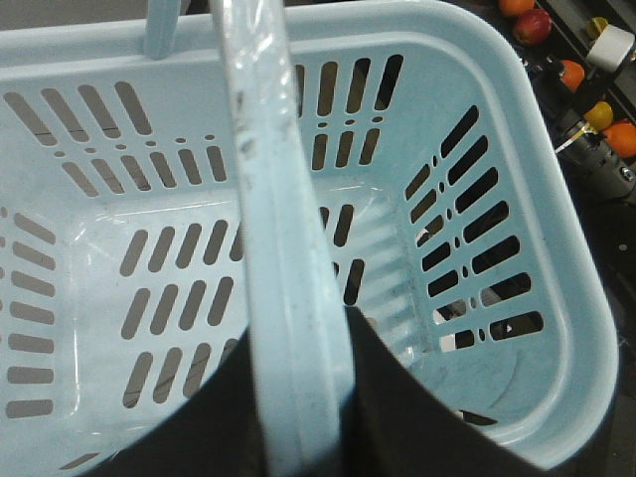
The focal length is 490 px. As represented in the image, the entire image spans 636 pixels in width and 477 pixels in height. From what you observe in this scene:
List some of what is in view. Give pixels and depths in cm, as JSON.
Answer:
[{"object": "basket", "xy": [582, 328], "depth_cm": 19.5}]

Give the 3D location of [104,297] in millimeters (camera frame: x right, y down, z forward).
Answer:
(-133, 53, 328)

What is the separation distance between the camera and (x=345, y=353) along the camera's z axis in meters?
0.084

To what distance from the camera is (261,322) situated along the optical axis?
0.268 feet

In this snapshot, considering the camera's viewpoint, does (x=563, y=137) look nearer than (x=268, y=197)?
No

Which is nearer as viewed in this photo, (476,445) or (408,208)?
(476,445)

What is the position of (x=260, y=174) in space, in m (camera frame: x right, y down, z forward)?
(-0.008, -0.008, 0.090)

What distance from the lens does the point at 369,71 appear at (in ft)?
0.843

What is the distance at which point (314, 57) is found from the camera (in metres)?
0.238

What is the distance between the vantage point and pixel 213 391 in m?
0.080

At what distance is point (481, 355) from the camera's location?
25.8 cm

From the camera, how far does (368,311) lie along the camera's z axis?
0.340 meters

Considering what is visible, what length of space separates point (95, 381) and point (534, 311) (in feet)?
0.840

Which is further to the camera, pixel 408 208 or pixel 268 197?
pixel 408 208

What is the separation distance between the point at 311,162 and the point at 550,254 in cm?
18.4

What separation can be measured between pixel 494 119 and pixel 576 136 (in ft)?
0.712

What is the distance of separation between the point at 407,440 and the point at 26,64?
0.229 m

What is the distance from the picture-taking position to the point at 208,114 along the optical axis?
26.9cm
